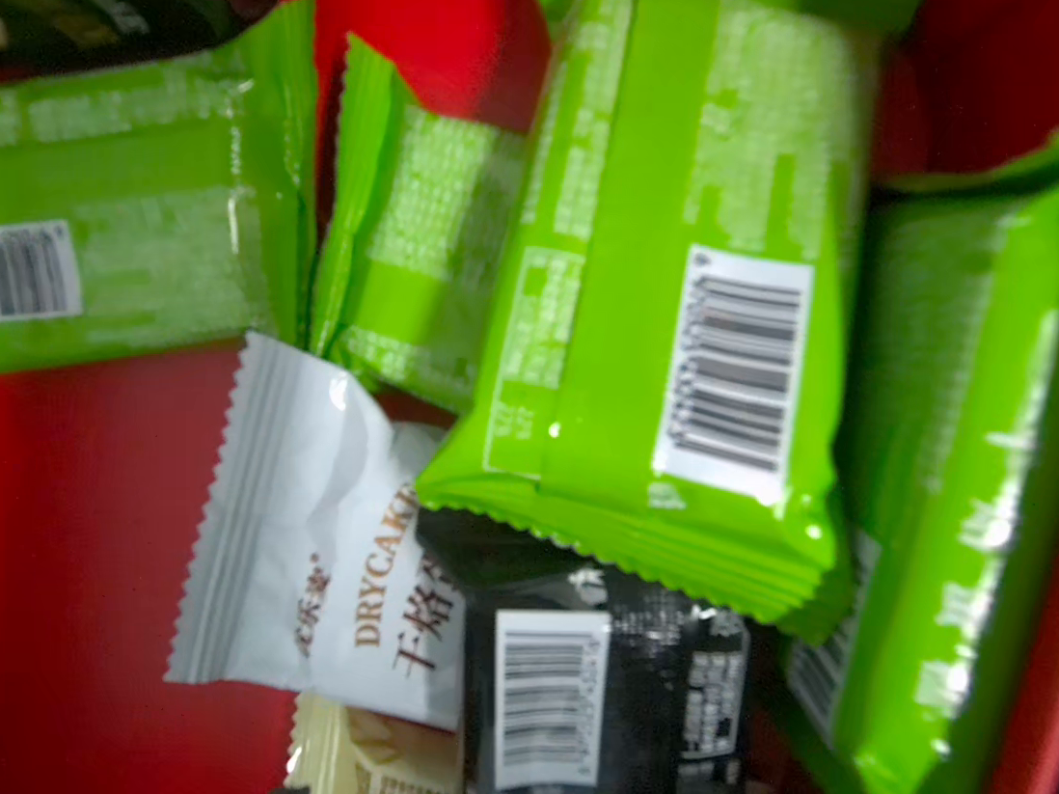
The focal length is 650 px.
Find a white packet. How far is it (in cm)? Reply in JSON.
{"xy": [321, 607], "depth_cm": 10.6}
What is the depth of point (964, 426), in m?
0.06
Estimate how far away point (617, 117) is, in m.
0.08
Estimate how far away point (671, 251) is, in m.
0.08
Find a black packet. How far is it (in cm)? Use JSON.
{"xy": [605, 663], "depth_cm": 9.2}
